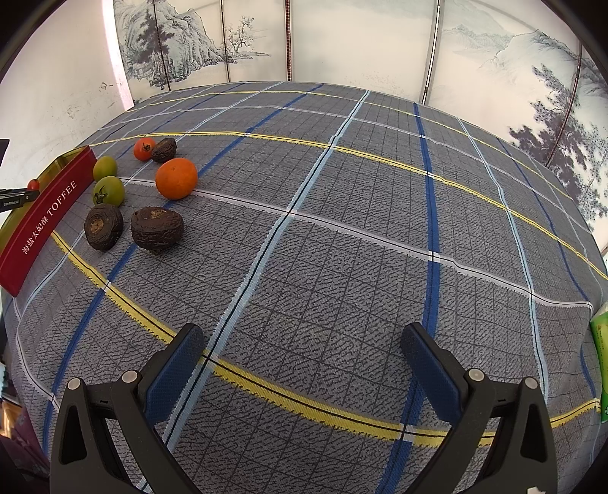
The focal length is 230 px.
- If you stretched a string from the point at x=227, y=445 straight to the grey plaid cloth seen at x=342, y=247, how long would it be in inches? Roughly is fine.
- Roughly 5 inches in a straight line.
- How far from the camera would you say the grey plaid cloth seen at x=342, y=247 is in inches? Roughly is fine.
- Around 6 inches.
- Which is farther from the spot the photo was taken from, the small red tomato seen at x=143, y=149 or the point at x=201, y=410?
- I think the small red tomato seen at x=143, y=149.
- Next, the distance between the point at x=398, y=119 and the small red tomato seen at x=143, y=149. Use inches. Roughly is fine.
- That's roughly 14 inches.
- For this image, determine the depth of the point at x=248, y=299. Use inches. Roughly is fine.
- Roughly 5 inches.
- I need to know: is the point at x=339, y=199 nearer the camera than the point at x=227, y=445 is?
- No.
- Given 4.8 inches, is the point at x=151, y=152 nearer the camera than that?
- No.
- need distance the point at x=248, y=299 to the point at x=339, y=199
Use inches. Roughly is fine.
- Best guess: 4 inches.
